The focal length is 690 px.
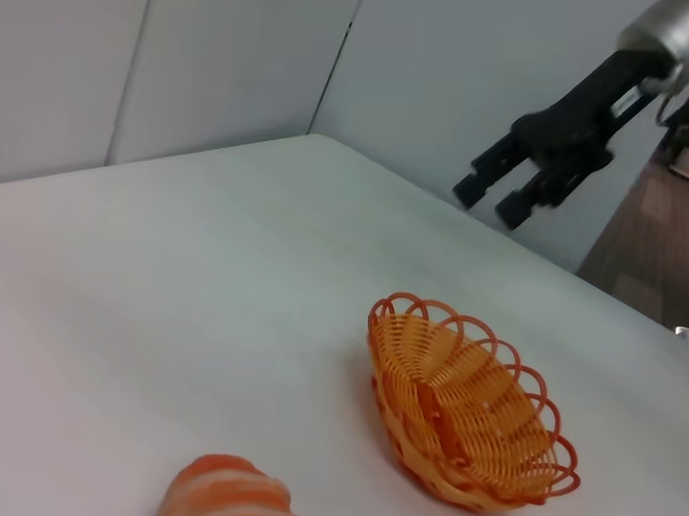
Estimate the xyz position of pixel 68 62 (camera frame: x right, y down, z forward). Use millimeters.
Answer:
(-200, -142, 507)

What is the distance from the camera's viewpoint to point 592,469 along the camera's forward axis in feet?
1.575

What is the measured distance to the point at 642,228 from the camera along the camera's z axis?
317.3cm

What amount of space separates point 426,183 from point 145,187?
41.5cm

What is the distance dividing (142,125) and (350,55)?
1.213 ft

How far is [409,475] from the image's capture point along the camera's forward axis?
40.0 centimetres

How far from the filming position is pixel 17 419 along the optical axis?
0.326 m

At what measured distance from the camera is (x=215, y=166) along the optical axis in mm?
675

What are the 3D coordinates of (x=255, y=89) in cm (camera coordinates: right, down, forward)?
(-9.7, -18.5, 76.2)

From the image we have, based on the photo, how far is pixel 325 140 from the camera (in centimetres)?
89.2

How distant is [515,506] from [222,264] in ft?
0.868

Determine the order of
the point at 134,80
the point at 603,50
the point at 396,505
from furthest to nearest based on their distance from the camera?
the point at 603,50 → the point at 134,80 → the point at 396,505

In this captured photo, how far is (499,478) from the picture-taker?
15.51 inches

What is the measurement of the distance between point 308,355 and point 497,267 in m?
0.339

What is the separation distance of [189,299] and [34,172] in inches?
6.91

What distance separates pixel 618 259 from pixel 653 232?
64.2 cm

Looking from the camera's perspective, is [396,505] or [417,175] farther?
[417,175]

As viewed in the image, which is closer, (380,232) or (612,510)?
(612,510)

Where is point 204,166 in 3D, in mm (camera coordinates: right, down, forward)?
(-134, -87, 665)

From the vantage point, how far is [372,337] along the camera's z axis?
448mm

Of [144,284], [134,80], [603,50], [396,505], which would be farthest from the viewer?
[603,50]

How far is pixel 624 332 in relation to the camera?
0.722 m

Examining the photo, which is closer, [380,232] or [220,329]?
[220,329]
